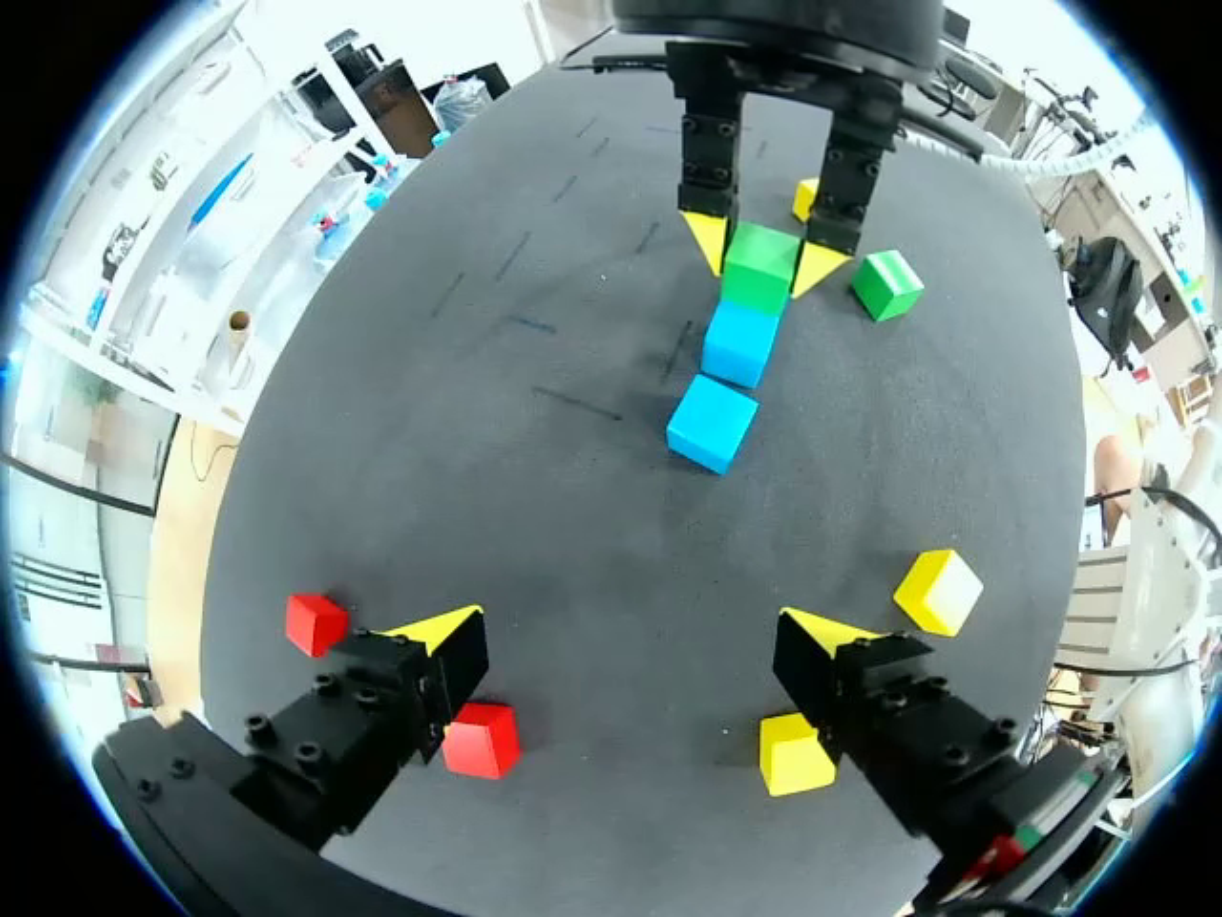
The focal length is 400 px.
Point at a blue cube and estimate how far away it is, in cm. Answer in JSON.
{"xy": [707, 430], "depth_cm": 16.5}
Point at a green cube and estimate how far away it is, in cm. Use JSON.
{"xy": [888, 285], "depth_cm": 17.1}
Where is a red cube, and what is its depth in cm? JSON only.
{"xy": [482, 736], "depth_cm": 14.3}
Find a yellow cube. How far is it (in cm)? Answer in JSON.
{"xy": [940, 591], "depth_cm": 13.4}
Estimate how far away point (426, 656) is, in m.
0.07
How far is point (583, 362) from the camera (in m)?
0.21
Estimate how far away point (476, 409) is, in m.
0.21
